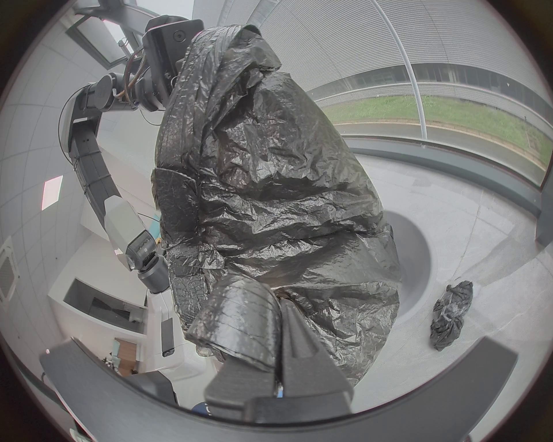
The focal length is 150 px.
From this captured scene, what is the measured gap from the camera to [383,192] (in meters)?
0.478

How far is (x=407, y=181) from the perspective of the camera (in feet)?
1.366

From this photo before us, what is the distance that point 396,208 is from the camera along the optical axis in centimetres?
42.1

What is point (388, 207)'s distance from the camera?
44.4cm

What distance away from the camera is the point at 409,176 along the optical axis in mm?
418

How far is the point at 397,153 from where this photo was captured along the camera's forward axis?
44.7 centimetres

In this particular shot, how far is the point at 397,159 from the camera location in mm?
470

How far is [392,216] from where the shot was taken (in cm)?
23.8

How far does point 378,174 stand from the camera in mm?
520
